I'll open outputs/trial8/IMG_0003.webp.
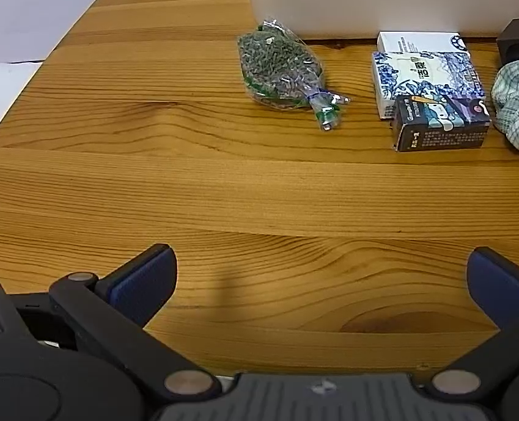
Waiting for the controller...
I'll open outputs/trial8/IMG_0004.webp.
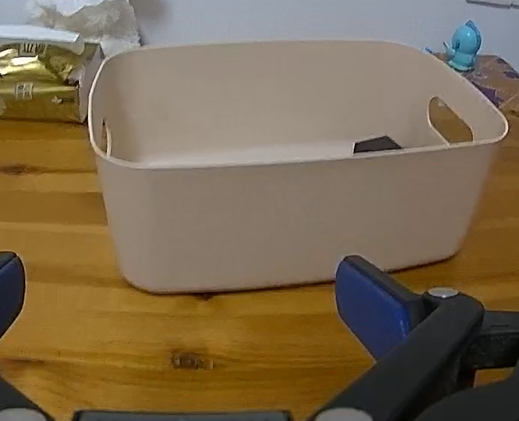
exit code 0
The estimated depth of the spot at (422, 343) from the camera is 88 mm.
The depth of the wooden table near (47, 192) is 483 mm.
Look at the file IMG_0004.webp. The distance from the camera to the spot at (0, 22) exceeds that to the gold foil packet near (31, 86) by 162 mm.
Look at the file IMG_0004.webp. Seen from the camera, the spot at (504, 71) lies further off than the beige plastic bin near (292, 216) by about 433 mm.
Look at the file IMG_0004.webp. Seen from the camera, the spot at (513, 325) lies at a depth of 97 mm.
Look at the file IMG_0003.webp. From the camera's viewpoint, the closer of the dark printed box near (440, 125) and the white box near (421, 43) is the dark printed box.
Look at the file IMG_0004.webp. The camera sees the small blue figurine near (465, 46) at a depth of 749 mm.
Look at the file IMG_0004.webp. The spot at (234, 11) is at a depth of 767 mm.
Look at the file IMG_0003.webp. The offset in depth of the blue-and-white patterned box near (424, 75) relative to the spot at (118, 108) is -50 mm.
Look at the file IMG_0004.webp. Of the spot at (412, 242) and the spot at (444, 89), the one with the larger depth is the spot at (444, 89).
